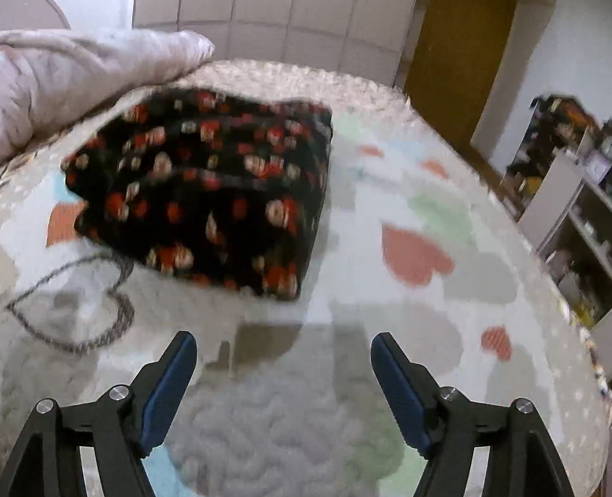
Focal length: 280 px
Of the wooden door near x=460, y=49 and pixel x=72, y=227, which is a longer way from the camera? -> My answer is the wooden door near x=460, y=49.
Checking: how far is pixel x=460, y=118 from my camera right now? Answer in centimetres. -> Pixel x=460, y=118 sits about 247.7 centimeters away.
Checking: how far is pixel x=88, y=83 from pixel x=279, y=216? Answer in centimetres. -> ~62.1 centimeters
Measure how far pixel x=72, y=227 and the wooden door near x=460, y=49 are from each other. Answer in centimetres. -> About 317.2 centimeters, straight-line.
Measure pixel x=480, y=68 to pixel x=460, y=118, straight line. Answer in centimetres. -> Approximately 64.9 centimeters.
